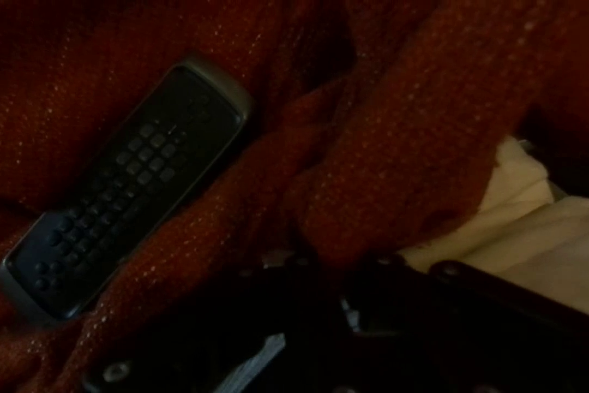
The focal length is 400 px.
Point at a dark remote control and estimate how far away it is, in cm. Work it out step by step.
Position in the image: (181, 129)
Edge pixels: (20, 311), (230, 77)
Size in pixels = √((230 - 20)² + (311 - 77)²) = 314 px
Actual size ≈ 15.2 cm
Distance = focal length × actual size / size in pixels = 400 × 15.2 / 314 = 19.4 cm
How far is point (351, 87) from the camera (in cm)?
18.1
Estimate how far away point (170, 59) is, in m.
0.199
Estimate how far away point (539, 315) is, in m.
0.100
